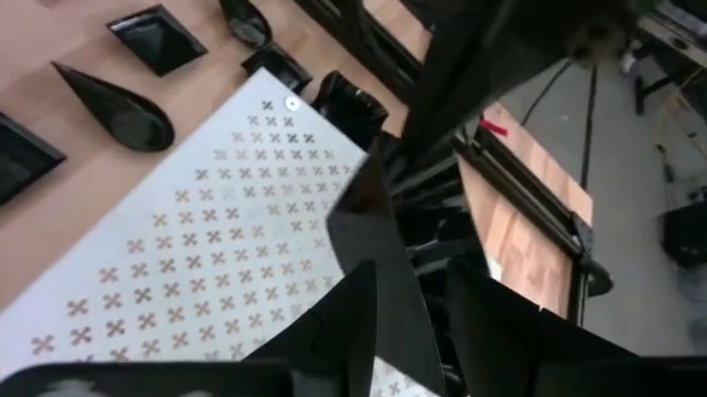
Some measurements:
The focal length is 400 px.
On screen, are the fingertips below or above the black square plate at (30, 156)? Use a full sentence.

In the image, the fingertips are below the black square plate at (30, 156).

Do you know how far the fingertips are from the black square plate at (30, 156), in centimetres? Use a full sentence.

The distance from the fingertips to the black square plate at (30, 156) is 32.4cm.

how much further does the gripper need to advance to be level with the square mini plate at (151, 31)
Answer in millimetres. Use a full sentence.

Ignoring sideways offset, the square mini plate at (151, 31) is ahead of the fingertips along the approach axis by 309mm.

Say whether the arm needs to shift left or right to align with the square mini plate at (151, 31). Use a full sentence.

The square mini plate at (151, 31) lies to the gripper's left.

